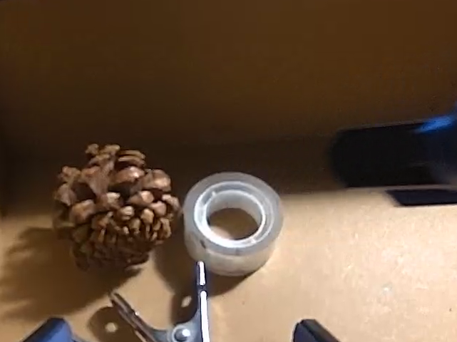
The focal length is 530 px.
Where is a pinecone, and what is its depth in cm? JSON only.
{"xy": [115, 210], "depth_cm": 19.2}
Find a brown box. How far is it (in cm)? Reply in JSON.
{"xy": [210, 62], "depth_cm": 21.7}
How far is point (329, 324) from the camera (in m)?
0.211
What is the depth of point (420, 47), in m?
0.218
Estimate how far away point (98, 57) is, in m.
0.207
